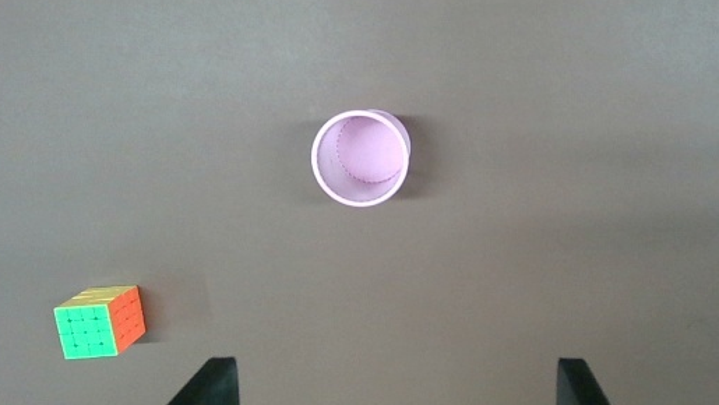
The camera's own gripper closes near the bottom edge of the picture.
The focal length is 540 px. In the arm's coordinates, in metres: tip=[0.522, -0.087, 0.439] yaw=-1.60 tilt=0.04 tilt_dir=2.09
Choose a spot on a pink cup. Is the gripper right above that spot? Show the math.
Pink cup: at (362, 148)
Going straight down, the gripper lands at: (437, 201)
Offset right in the image ≈ -0.080 m
Offset up in the image ≈ 0.061 m
Image right, in the arm's axes = (cos(yaw), sin(yaw)) = (cos(-1.60), sin(-1.60)) = (-0.029, -1.000)
Image up, in the arm's axes = (-sin(yaw), cos(yaw)) = (1.000, -0.029)
Move = offset right × image right + offset up × image up = -0.080 × (-0.029, -1.000) + 0.061 × (1.000, -0.029) = (0.063, 0.078) m
Goal = tip + move = (0.522, -0.087) + (0.063, 0.078) = (0.585, -0.009) m
Distance to move = √(0.063² + 0.078²) = 0.100 m
Lined up (within 0.02 m)? 0.100 ≥ 0.02, so no
